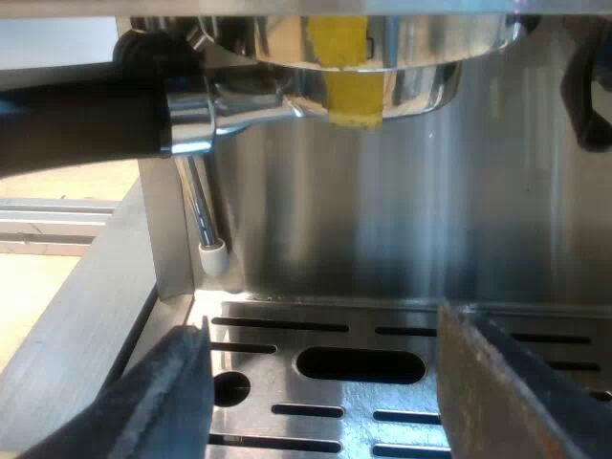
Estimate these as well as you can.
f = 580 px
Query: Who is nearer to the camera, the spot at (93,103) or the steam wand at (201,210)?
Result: spot at (93,103)
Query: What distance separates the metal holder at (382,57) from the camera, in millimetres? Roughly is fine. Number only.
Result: 141
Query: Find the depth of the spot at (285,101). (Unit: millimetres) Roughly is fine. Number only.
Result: 169
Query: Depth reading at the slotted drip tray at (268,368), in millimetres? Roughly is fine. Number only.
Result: 258
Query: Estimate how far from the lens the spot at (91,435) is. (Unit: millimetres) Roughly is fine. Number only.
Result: 73
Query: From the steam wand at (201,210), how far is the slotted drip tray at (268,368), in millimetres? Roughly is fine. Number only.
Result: 76
